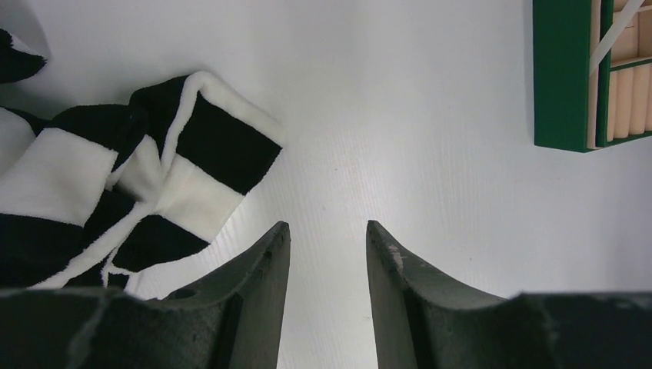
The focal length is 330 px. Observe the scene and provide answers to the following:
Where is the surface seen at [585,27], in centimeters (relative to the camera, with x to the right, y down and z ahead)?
(21.6, -13.5, 28.0)

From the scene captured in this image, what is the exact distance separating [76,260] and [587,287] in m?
0.562

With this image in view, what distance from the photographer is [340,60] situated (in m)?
0.293

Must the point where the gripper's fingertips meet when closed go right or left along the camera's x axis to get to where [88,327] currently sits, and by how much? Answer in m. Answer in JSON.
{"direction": "left", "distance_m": 0.021}

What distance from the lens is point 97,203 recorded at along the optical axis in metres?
0.209

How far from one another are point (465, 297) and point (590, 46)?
322mm

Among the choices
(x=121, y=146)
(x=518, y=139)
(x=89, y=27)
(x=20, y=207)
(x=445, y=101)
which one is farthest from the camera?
(x=518, y=139)

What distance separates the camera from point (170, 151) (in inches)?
10.23

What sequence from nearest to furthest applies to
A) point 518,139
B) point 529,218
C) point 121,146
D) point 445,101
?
point 121,146, point 445,101, point 518,139, point 529,218

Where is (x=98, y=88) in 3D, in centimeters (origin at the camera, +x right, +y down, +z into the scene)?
(-18.0, -7.5, 25.5)

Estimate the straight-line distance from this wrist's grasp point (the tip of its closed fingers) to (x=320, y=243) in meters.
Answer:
0.185

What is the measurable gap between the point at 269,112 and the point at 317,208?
0.100 meters

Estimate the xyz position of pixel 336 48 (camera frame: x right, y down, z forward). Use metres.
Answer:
(0.004, -0.119, 0.290)

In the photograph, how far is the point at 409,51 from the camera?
30.5 centimetres

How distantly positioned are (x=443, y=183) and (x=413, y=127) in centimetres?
7.0

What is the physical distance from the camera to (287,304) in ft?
1.105

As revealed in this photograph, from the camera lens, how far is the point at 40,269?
207 mm

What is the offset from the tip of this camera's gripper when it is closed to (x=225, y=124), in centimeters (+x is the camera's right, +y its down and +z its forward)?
(-8.4, -6.8, 12.2)

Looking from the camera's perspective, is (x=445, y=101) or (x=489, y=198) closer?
(x=445, y=101)

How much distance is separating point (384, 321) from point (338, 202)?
23.1 cm

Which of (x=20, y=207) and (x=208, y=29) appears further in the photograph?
(x=208, y=29)

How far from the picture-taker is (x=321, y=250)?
0.332 metres

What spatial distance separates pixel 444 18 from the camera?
12.05 inches

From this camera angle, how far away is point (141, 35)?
25.3 cm

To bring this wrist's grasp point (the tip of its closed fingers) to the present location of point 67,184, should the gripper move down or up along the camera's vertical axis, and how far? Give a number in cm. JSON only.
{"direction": "up", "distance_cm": 1.9}

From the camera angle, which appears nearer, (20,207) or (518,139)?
(20,207)

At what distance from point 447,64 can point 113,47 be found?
0.286 metres
